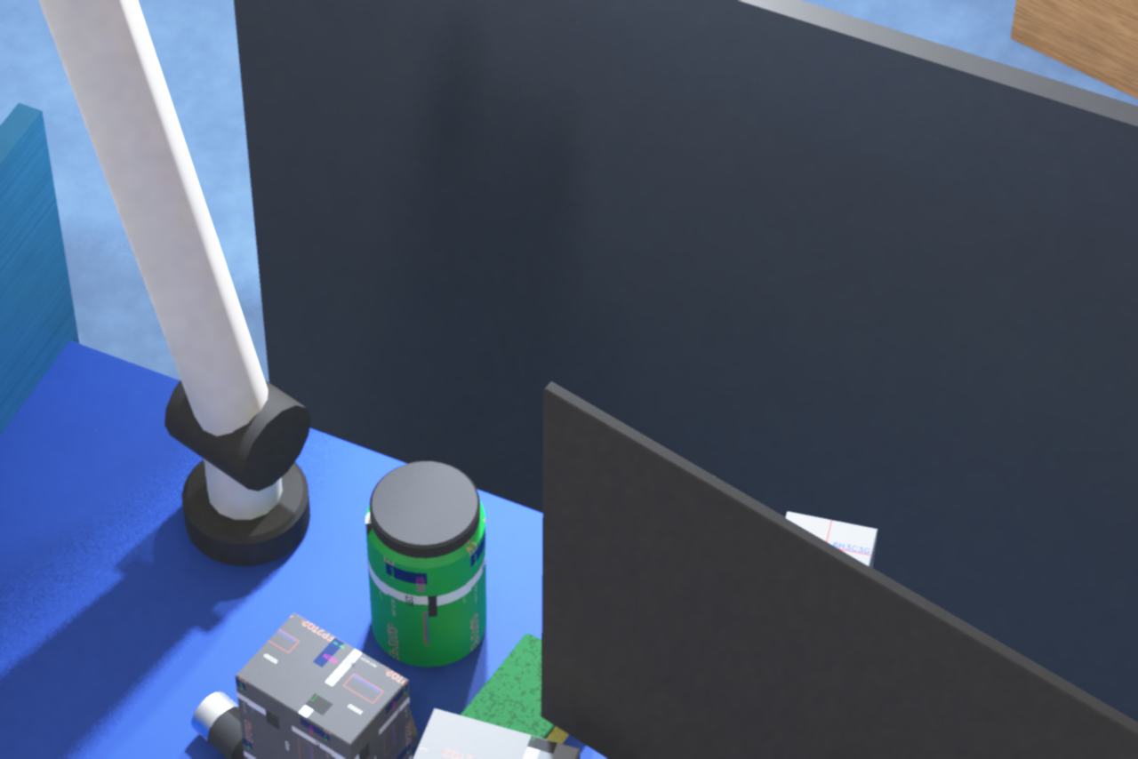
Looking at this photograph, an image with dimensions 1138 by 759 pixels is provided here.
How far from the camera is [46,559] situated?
94.92 inches

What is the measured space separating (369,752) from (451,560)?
166mm

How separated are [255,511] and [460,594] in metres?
0.190

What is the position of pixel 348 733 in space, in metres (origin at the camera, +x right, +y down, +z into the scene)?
(-0.145, 0.232, 2.127)

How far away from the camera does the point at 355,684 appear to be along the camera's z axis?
2152 mm

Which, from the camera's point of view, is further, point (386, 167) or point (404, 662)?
point (386, 167)

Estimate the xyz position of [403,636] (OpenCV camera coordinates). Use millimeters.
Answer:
(-119, 184, 2322)

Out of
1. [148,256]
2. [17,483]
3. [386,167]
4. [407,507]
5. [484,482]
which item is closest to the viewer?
[148,256]

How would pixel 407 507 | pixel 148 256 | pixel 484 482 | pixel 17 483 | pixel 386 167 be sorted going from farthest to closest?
pixel 484 482
pixel 386 167
pixel 17 483
pixel 407 507
pixel 148 256

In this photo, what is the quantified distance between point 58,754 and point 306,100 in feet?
2.217

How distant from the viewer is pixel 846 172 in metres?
2.515

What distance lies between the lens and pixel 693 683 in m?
2.035

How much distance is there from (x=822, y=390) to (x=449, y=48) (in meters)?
0.427

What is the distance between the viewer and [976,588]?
9.254 feet

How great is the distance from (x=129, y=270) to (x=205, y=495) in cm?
114.9

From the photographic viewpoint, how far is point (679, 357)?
276.7 cm

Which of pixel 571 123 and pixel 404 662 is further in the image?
pixel 571 123

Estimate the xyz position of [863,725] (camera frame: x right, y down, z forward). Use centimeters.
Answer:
(17.6, 20.7, 194.1)

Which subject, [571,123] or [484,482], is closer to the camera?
[571,123]

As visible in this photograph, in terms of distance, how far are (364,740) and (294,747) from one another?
2.35 inches

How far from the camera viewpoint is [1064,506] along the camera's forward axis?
8.828ft

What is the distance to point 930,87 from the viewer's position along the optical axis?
2.411 metres

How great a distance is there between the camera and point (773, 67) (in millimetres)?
2467
